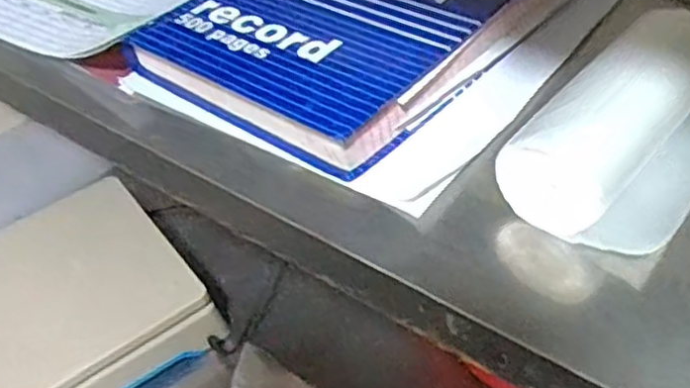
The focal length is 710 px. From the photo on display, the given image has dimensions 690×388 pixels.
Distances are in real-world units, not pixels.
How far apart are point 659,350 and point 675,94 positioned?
0.118 metres

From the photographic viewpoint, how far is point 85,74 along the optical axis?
44.9 cm

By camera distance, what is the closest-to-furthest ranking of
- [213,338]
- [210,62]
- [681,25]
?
1. [681,25]
2. [210,62]
3. [213,338]

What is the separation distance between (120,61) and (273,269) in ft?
1.045

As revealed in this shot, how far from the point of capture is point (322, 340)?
0.663 meters

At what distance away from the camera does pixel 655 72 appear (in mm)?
301

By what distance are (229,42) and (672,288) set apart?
0.265m

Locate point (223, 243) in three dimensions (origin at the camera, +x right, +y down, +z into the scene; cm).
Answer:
(-12.3, 5.3, 77.4)

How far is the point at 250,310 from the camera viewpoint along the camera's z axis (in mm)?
684

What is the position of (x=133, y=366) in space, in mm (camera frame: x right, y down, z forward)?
(-172, 144, 624)

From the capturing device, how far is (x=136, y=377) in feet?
2.075

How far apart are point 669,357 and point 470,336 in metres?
0.080

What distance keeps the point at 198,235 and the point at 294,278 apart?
0.473 feet

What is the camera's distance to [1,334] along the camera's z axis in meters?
0.695

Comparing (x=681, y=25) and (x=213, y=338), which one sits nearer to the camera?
(x=681, y=25)

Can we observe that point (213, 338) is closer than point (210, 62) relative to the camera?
No

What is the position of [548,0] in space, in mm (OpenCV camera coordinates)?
(127, -120, 423)

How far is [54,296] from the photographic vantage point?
71.4cm

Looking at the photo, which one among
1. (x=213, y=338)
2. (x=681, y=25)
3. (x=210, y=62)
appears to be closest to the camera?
(x=681, y=25)

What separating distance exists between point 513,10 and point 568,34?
0.042 m

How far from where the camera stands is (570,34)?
419 mm

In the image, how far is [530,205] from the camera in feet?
0.960
